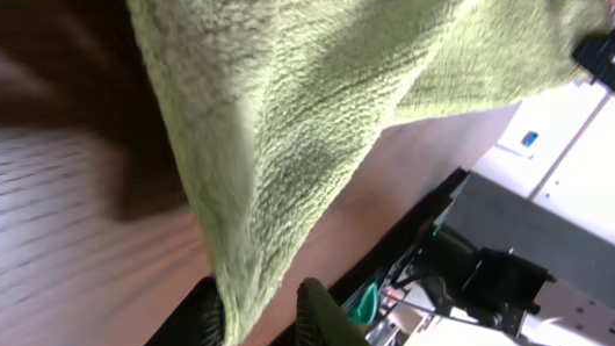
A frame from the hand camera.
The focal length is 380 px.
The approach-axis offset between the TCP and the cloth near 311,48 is 64 millimeters.
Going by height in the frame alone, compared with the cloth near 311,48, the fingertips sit lower.
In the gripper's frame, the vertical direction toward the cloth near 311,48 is up.
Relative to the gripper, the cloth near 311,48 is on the right.
